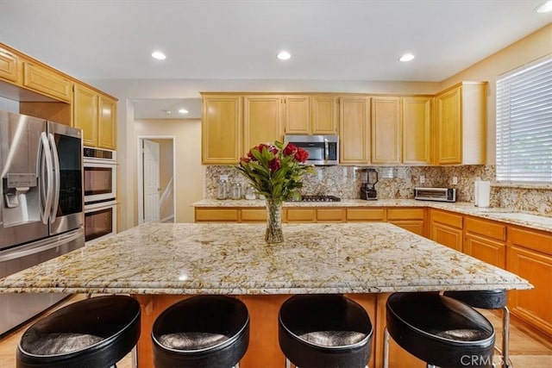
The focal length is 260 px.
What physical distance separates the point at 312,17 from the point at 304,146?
1.63 metres

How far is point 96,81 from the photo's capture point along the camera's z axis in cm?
380

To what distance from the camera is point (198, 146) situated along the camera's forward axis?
5.86 meters

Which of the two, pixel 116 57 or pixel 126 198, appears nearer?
pixel 116 57

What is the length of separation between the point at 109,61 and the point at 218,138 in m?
1.58

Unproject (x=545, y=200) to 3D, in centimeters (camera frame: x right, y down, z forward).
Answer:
(258, 16, 249)

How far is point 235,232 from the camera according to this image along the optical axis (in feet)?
5.95

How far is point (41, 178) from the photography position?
2252 millimetres

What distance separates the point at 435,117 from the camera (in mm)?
3697

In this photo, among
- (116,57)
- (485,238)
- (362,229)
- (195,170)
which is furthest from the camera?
(195,170)

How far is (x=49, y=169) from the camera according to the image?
7.57 ft

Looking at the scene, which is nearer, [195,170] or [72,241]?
[72,241]

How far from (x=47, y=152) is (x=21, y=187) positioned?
36cm

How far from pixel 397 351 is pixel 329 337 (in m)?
0.80

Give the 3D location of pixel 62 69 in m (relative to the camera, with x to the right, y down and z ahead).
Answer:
(-2.81, -1.51, 3.43)

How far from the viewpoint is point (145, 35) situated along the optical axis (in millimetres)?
2592

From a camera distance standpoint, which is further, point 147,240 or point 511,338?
point 511,338

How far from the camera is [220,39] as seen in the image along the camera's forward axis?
267 centimetres

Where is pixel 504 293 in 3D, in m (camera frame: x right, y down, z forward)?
(1.15, 0.55, 1.31)

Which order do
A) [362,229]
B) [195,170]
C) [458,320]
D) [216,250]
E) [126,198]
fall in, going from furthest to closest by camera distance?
[195,170]
[126,198]
[362,229]
[216,250]
[458,320]

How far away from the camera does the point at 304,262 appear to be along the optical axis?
1176mm

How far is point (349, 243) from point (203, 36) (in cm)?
243

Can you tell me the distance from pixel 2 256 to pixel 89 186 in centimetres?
110
